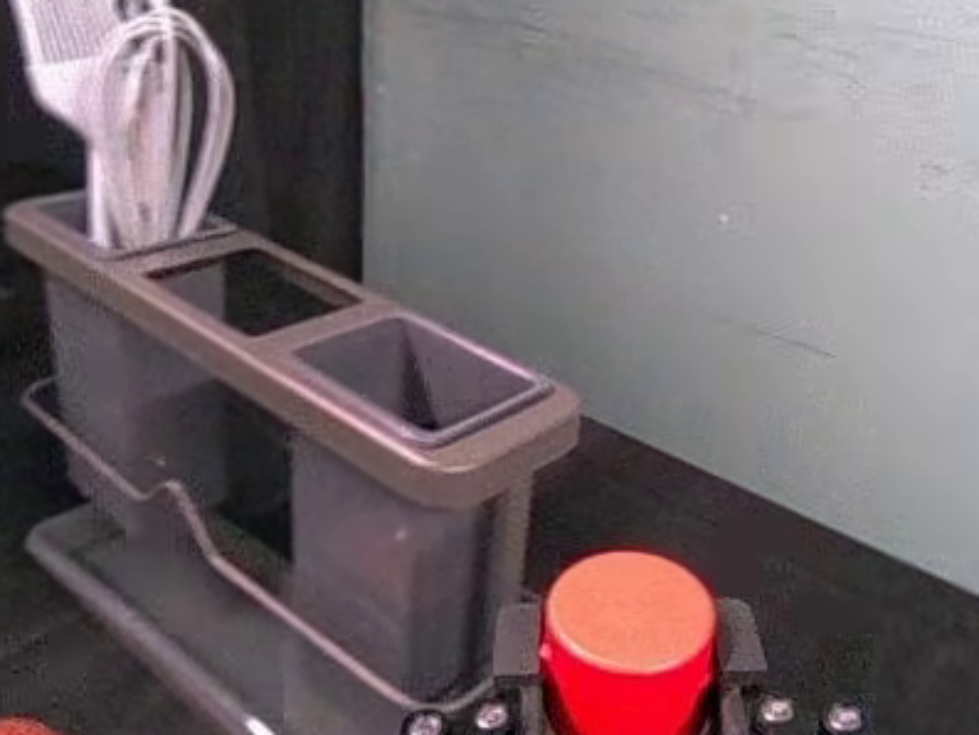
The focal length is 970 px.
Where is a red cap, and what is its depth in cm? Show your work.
Location: (627, 649)
Opposite edges: (541, 661), (716, 661)
Apparent span = 716 − 541 = 175 px
Actual span ≈ 2.5 cm
Depth = focal length × actual span / apparent span = 970 × 2.5 / 175 = 13.9 cm
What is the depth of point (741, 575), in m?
0.47
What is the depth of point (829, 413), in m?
0.84
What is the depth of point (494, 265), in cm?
101.7
